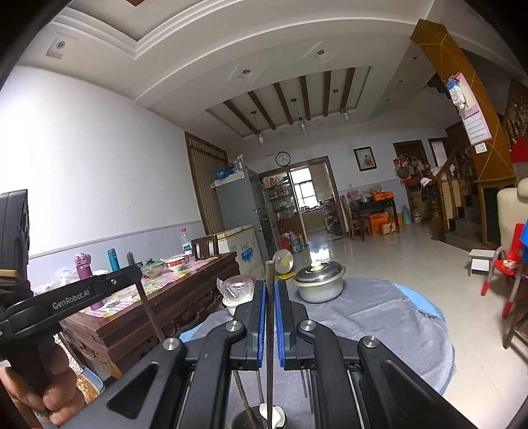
- Suppose a robot drags the grey cloth at x=371, y=306 a little to the left. Relative to the image, is that toward the centre or away from the centre?
- Toward the centre.
- Between the grey cloth at x=371, y=306 and the image centre, which has the smaller pixel x-coordinate, the centre or the object?
- The centre.
